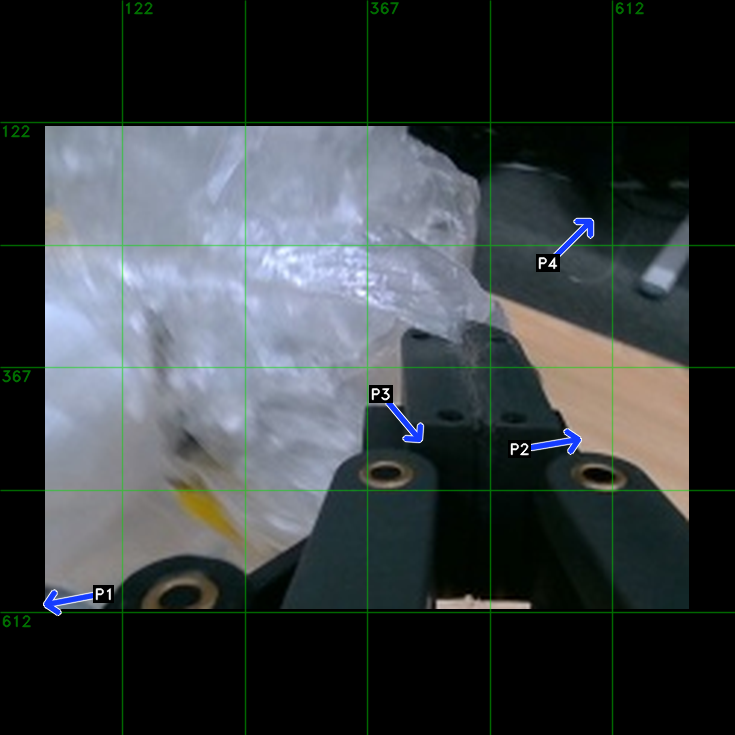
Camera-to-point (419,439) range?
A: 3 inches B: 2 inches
A

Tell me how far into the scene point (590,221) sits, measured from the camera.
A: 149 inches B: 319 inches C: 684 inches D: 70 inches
D

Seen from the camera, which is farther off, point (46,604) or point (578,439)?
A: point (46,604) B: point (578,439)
B

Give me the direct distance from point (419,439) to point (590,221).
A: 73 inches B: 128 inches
A

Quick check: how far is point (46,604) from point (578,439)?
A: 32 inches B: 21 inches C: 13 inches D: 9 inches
C

